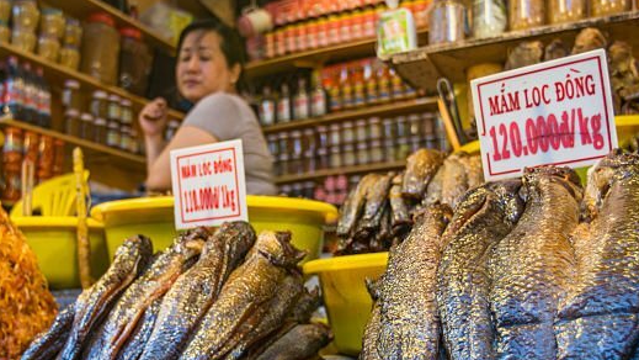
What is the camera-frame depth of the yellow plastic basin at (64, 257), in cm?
209.8
